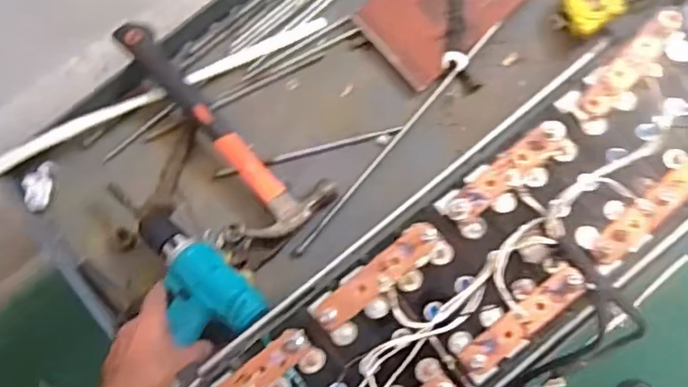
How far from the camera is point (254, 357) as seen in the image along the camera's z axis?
0.446 meters

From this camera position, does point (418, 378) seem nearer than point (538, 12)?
Yes

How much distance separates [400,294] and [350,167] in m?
0.347

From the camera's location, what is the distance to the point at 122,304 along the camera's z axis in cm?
78.6

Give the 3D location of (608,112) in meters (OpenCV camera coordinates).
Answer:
(0.204, -0.063, 0.450)

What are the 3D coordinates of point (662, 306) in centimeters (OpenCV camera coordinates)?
(75.0, 26.5, 133.2)

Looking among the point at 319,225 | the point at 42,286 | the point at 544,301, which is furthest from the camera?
the point at 42,286

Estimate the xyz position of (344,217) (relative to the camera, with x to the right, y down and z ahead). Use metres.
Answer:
(0.002, 0.031, 0.772)

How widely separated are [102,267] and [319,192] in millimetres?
290

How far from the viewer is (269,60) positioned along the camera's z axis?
0.832m

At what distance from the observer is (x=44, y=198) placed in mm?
823

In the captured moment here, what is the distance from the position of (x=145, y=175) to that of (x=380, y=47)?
345 mm

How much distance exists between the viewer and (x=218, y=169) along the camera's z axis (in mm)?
805

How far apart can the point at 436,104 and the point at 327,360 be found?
43.1 centimetres

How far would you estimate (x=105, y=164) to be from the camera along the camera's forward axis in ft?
2.770

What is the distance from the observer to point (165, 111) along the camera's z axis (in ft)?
2.732

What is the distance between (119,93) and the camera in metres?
0.823

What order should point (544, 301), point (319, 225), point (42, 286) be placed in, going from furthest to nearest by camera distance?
point (42, 286) → point (319, 225) → point (544, 301)

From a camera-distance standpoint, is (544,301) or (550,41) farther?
(550,41)

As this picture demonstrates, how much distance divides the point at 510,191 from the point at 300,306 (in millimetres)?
181

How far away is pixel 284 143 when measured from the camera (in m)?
0.797

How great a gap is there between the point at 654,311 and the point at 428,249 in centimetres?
113.5
